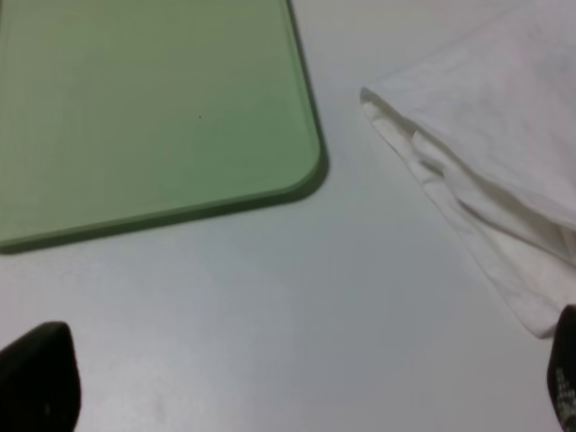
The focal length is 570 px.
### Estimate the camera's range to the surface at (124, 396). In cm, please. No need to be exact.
Around 11cm.

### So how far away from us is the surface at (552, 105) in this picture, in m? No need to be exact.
Its depth is about 0.40m.

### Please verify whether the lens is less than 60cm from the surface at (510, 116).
Yes

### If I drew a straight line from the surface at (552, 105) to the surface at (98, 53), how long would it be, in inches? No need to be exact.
It comes to 14in.

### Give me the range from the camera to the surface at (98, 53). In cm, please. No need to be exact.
Estimated at 47cm.

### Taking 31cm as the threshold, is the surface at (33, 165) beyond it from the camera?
Yes

